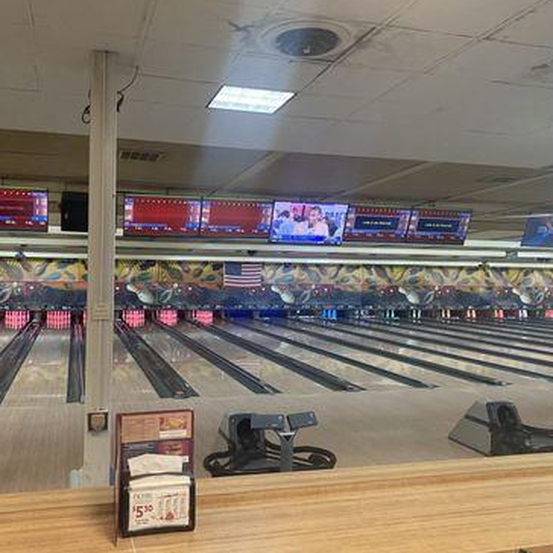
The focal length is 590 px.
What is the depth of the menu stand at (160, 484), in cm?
151.0
